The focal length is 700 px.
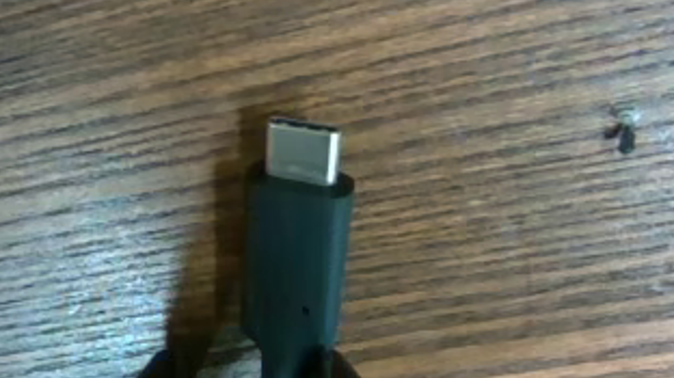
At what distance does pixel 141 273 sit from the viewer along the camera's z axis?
91 mm

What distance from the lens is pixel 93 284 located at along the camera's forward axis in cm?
9.2

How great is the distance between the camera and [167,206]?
0.283ft

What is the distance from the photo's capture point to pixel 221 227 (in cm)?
8.8

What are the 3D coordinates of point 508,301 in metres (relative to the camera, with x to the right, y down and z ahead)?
(0.021, 0.014, 0.094)

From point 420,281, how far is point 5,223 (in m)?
0.054

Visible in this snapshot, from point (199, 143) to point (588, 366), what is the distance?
0.059 meters

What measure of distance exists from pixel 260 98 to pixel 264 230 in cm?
1.6

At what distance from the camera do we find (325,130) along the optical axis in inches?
3.11

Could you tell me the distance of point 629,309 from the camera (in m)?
0.095

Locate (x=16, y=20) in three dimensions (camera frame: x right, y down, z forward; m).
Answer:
(-0.036, -0.019, 0.074)

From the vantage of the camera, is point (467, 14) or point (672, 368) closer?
point (467, 14)

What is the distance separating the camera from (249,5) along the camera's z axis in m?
0.074

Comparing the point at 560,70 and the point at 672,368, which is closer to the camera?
the point at 560,70

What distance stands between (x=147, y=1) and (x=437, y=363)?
6.1cm

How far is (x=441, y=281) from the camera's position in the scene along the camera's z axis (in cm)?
9.2

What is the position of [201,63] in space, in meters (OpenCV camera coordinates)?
(-0.015, -0.014, 0.077)

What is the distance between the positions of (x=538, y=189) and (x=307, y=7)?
0.115 ft

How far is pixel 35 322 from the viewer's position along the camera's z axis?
95 millimetres

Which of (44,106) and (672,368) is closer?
(44,106)
